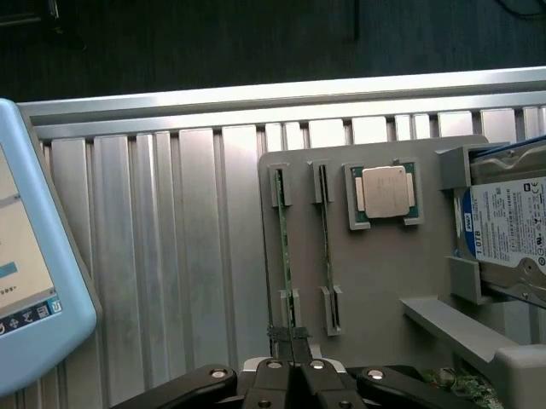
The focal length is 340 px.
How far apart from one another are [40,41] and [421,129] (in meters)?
1.355

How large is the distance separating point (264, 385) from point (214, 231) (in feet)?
0.753

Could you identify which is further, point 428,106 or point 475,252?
point 428,106

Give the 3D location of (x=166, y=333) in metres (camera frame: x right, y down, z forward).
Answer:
(-0.096, 0.114, 0.305)

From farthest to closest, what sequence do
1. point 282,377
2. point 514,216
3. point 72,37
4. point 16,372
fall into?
point 72,37 > point 16,372 > point 514,216 > point 282,377

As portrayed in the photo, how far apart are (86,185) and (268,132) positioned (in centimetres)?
17.4

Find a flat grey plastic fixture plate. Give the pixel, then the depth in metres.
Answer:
[383,280], 0.298 metres

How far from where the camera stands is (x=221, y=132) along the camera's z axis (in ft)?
1.023

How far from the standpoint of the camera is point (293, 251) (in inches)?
11.76

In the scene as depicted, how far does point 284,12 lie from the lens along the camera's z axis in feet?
3.792

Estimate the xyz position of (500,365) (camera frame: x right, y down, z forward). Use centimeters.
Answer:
(11.6, 8.0, 17.0)

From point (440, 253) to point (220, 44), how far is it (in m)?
1.090

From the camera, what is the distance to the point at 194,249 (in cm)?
30.7

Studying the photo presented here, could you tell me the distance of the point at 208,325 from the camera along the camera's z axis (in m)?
0.305

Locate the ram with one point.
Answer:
(284, 246)

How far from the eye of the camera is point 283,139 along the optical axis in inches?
12.21

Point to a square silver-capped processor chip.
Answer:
[383, 194]

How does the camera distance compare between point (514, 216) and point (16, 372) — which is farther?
point (16, 372)

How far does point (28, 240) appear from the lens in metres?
0.269

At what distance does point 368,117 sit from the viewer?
0.309 metres
